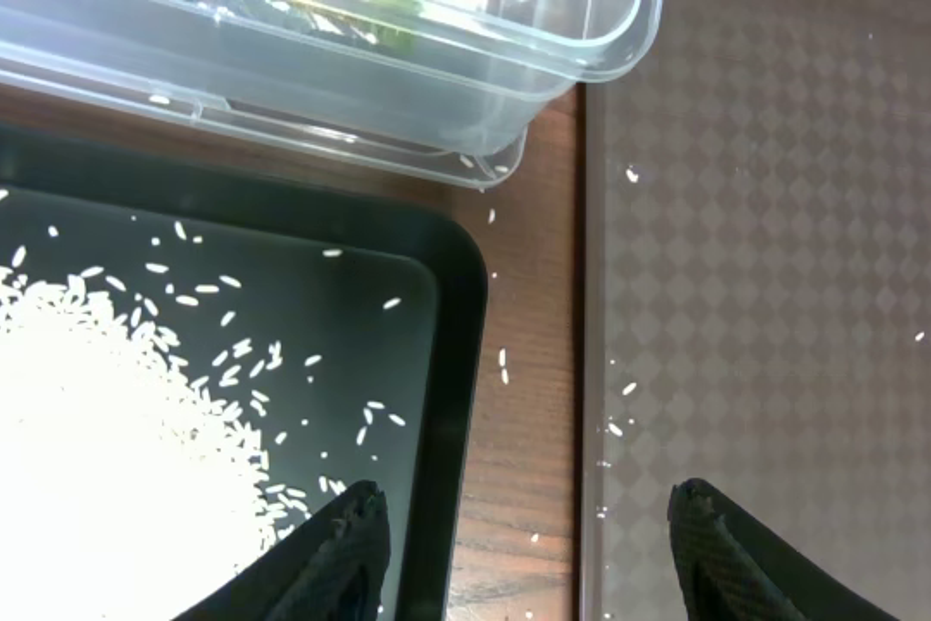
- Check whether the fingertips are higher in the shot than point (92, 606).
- yes
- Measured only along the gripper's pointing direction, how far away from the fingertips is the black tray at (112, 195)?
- 115 mm
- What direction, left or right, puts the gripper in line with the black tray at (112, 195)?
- left
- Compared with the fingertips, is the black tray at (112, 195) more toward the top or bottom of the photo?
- top
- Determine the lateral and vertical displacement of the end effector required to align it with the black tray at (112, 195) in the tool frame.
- left by 139 mm, then up by 25 mm
